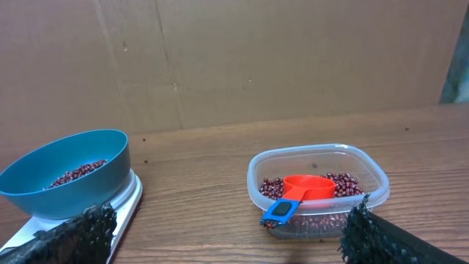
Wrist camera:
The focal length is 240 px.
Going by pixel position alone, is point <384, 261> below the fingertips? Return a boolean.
true
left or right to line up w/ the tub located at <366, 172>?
right
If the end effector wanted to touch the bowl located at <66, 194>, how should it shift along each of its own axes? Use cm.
left: 20.1 cm, down: 11.6 cm, forward: 15.2 cm
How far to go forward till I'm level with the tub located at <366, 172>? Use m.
0.181 m
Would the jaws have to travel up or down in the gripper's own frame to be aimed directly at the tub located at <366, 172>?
down
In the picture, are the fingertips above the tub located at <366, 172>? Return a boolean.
false
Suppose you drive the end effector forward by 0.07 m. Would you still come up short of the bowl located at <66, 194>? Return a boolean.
true
